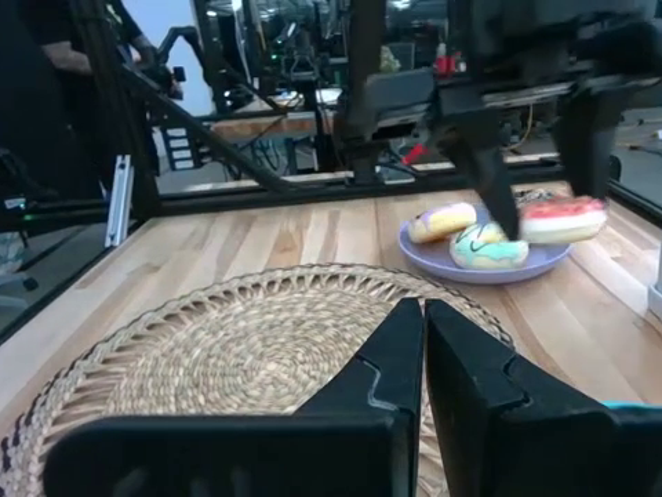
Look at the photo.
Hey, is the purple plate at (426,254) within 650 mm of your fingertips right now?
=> yes
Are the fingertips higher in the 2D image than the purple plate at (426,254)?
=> no
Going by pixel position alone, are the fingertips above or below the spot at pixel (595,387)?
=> above
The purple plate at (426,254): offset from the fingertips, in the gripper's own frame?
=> right: 32 mm, down: 130 mm, forward: 382 mm
